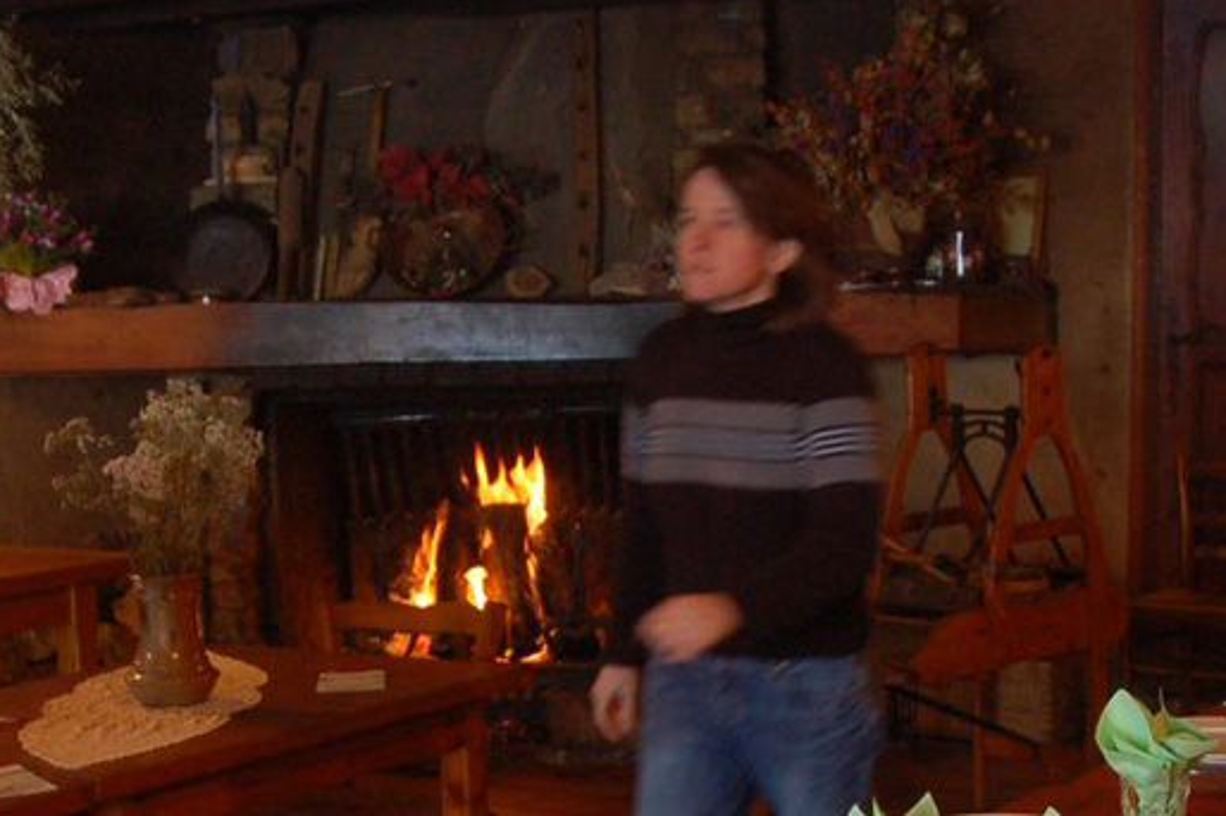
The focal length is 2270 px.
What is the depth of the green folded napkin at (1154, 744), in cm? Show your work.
Endpoints: (1097, 720), (1194, 772)
Actual span ≈ 11.6 cm
Apparent span = √((1194 - 1097)² + (772 - 720)²) = 110 px
Distance = focal length × actual span / apparent span = 2270 × 11.6 / 110 = 239.4 cm
